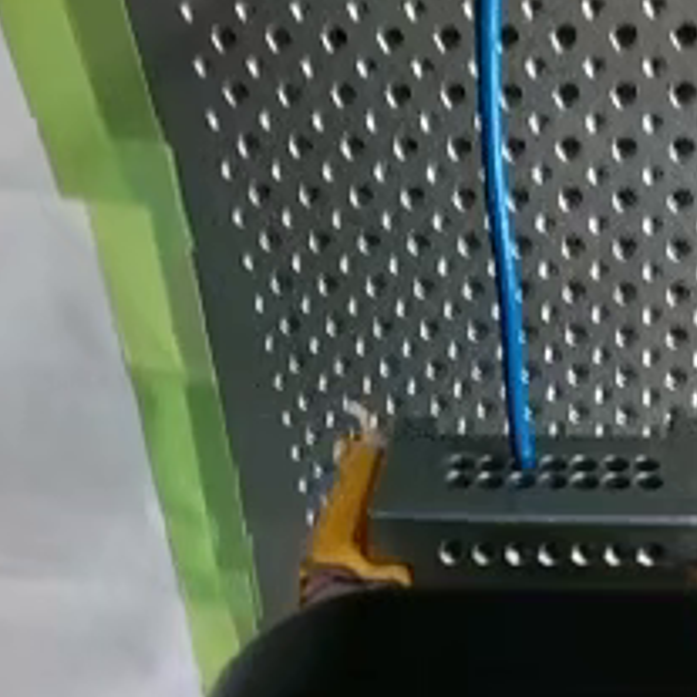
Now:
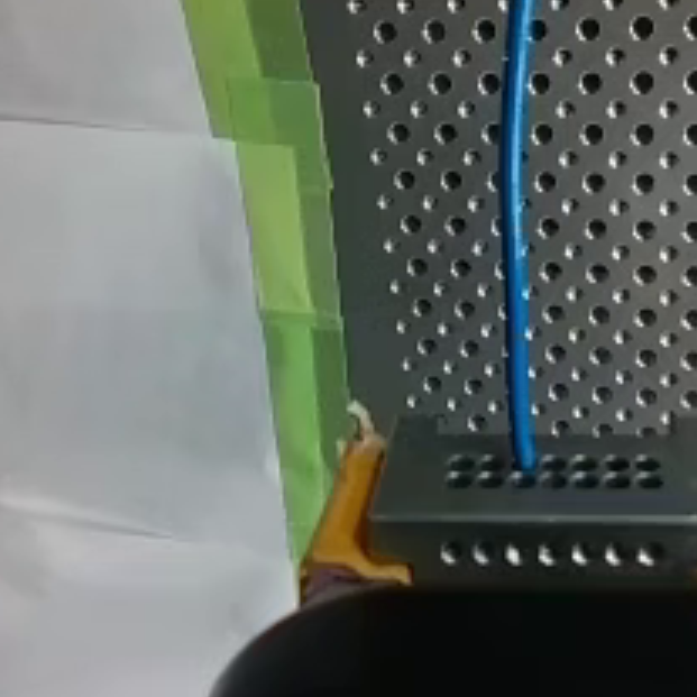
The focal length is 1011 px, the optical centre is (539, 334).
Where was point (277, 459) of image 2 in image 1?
[158, 506]
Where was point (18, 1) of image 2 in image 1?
out of view
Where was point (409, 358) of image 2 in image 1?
[286, 411]
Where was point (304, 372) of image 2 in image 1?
[178, 424]
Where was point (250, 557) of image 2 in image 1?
[138, 596]
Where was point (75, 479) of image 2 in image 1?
out of view
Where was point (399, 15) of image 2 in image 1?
[250, 79]
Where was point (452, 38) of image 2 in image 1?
[309, 104]
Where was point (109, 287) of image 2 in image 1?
out of view
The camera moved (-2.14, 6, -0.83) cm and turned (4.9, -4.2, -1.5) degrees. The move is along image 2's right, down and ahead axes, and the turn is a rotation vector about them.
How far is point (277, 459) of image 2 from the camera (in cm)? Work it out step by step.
Match in image 1: (158, 506)
Lens distortion: small
Corrected for the turn = (158, 506) rotated by (-4.9, 4.2, 1.5) degrees = (229, 582)
Parallax in y = 582 − 459 = 123 px
Pixels from centre = 582 − 334 = 248 px
Depth = (focal length × move down − pixels from centre × move ahead) ÷ parallax = (1011 × 6 − 248 × (-0.83)) ÷ 123 = (6066 − (-205.84)) ÷ 123 = 6271.84 ÷ 123 = 51.0 cm
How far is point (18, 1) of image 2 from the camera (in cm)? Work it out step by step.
Match in image 1: out of view, so can't triangulate
Depth by eye ≈ 42.4 cm
